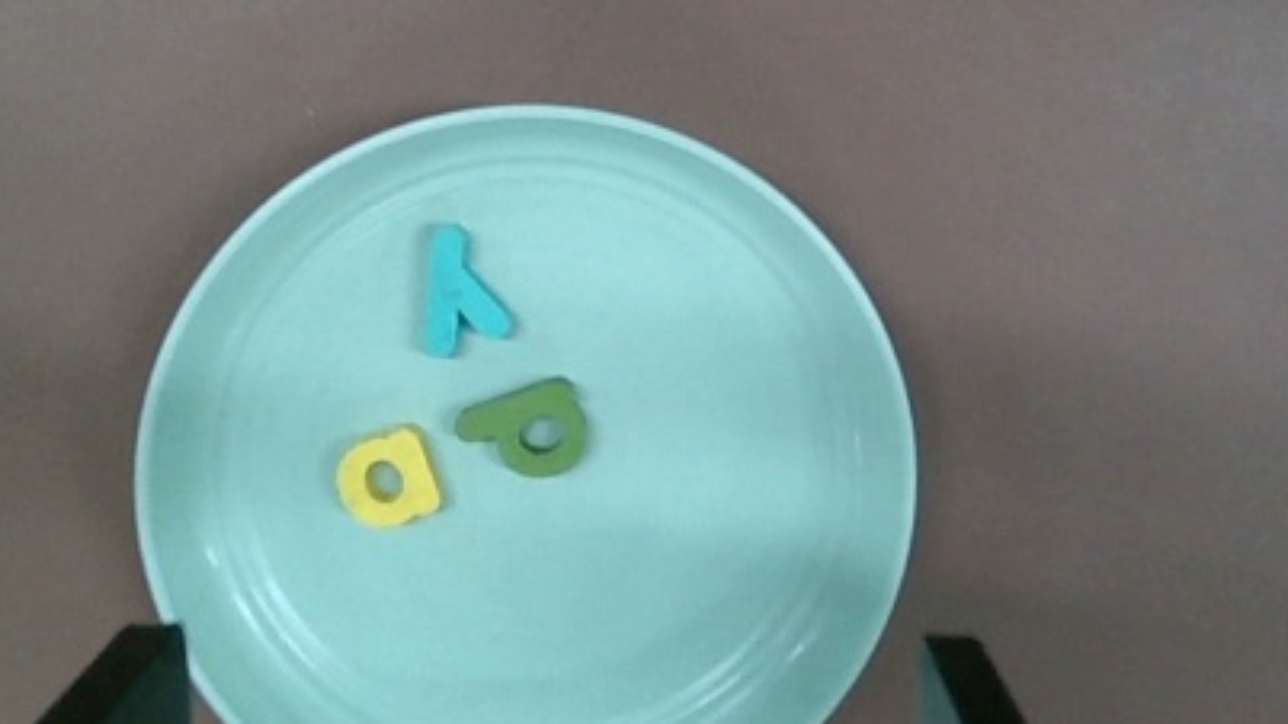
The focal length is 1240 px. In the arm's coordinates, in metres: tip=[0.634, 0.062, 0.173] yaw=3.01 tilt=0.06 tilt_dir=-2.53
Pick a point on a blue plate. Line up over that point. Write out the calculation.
Blue plate: pixel (549, 667)
Spot straight below the gripper: (573, 387)
Offset right in the picture ≈ -0.009 m
Offset up in the picture ≈ -0.080 m
Picture right, in the arm's axes = (cos(yaw), sin(yaw)) = (cos(3.01), sin(3.01)) = (-0.991, 0.131)
Picture up, in the arm's axes = (-sin(yaw), cos(yaw)) = (-0.131, -0.991)
Move = offset right × picture right + offset up × picture up = -0.009 × (-0.991, 0.131) + (-0.080) × (-0.131, -0.991) = (0.019, 0.078) m
New position = tip + move = (0.634, 0.062) + (0.019, 0.078) = (0.653, 0.140) m
Distance to move = √(0.019² + 0.078²) = 0.080 m
Lined up before moving (within 0.02 m)? 0.080 ≥ 0.02, so no
